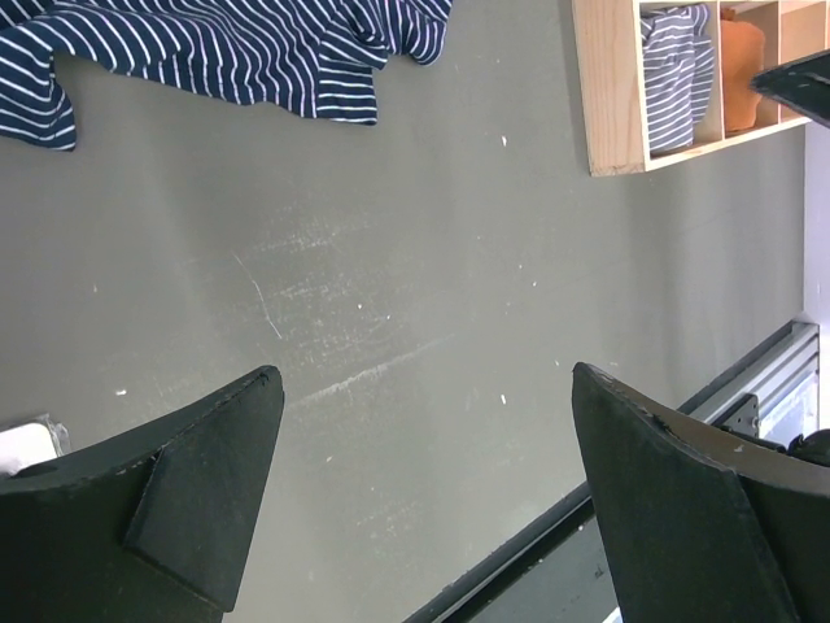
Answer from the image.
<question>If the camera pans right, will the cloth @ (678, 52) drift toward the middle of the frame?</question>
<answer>yes</answer>
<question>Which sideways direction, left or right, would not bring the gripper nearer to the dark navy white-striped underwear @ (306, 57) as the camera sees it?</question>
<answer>right</answer>
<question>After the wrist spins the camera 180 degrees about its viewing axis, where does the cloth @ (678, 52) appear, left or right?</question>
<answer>left</answer>
